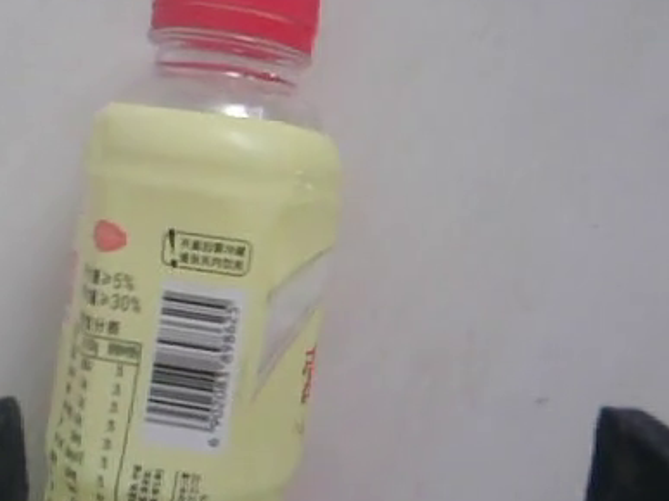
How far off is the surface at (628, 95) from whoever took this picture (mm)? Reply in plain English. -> It's 249 mm away.
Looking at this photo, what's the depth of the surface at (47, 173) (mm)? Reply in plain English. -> Looks like 236 mm.
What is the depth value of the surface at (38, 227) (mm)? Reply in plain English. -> 237 mm.
